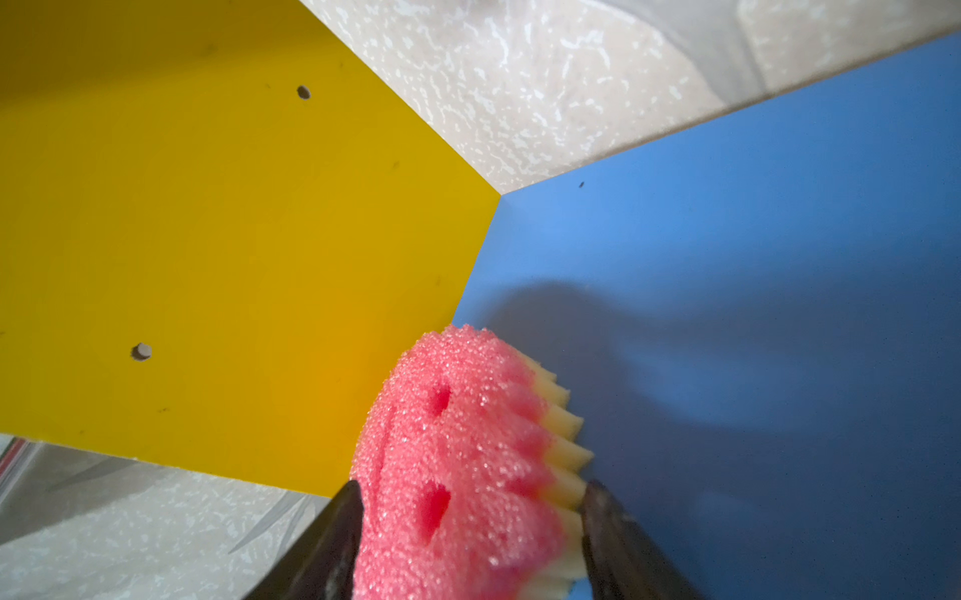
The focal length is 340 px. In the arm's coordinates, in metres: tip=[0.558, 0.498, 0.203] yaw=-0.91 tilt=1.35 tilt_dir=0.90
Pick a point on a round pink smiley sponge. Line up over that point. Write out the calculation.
Round pink smiley sponge: pixel (457, 457)
Going straight down, the gripper lands at: (475, 498)
Offset right in the image ≈ -0.007 m
Offset up in the image ≈ 0.013 m
Image right, in the arm's axes = (cos(yaw), sin(yaw)) = (cos(-0.91), sin(-0.91)) = (0.614, -0.790)
Image up, in the arm's axes = (-sin(yaw), cos(yaw)) = (0.790, 0.614)
Move = offset right × image right + offset up × image up = -0.007 × (0.614, -0.790) + 0.013 × (0.790, 0.614) = (0.006, 0.014) m
New position = tip + move = (0.558, 0.498) + (0.006, 0.014) = (0.564, 0.512) m
Length of the move = √(0.006² + 0.014²) = 0.015 m
Lined up already (within 0.02 m)? 0.015 < 0.02, so yes
